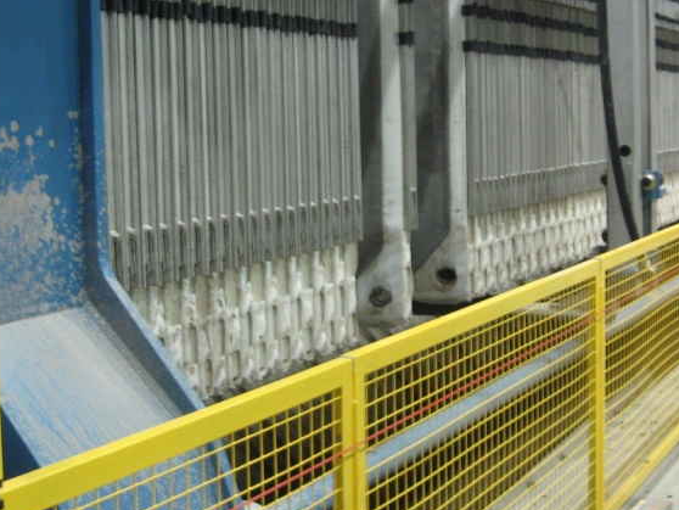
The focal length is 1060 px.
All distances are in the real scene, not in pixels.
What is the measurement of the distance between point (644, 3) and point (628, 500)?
2308 mm

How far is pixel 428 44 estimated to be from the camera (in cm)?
413

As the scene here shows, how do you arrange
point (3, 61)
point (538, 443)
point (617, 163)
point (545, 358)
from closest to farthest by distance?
point (3, 61) → point (545, 358) → point (538, 443) → point (617, 163)

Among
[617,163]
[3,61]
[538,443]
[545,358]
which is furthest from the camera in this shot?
[617,163]

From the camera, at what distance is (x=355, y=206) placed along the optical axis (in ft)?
11.6

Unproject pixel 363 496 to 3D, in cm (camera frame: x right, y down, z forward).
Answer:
(5, 49, 221)

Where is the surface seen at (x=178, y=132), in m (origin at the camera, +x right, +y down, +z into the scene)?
(-0.42, -0.32, 2.78)

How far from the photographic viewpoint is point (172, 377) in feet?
8.17

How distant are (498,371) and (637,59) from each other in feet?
8.40

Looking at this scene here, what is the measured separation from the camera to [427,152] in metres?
4.12

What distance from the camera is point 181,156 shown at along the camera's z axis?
280 cm

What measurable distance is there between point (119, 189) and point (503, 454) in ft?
6.57

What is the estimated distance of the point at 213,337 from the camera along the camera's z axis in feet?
9.79

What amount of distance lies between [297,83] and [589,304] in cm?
116

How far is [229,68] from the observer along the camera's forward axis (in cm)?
297

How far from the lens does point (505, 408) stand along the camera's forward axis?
9.41 feet

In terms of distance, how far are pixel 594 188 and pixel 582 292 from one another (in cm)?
223

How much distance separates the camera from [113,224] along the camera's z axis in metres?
2.61

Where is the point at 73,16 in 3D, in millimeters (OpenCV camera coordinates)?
(-611, -549, 2457)

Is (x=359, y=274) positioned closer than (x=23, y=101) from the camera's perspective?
No

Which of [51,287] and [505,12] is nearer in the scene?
[51,287]

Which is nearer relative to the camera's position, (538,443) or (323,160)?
(323,160)

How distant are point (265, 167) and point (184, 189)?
1.17 ft
